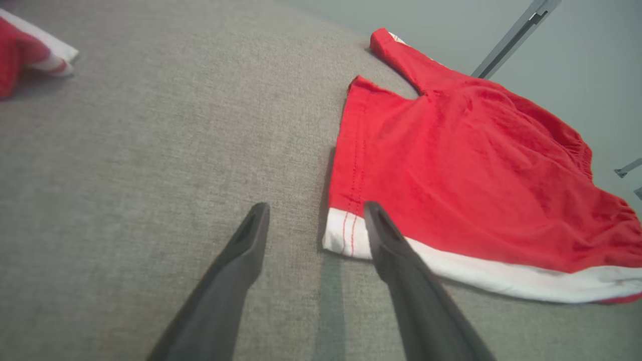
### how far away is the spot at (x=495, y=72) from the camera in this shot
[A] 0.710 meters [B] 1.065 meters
A

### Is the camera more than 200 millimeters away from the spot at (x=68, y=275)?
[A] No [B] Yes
A

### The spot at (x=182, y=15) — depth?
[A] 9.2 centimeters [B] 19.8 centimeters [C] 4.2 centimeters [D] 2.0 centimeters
B

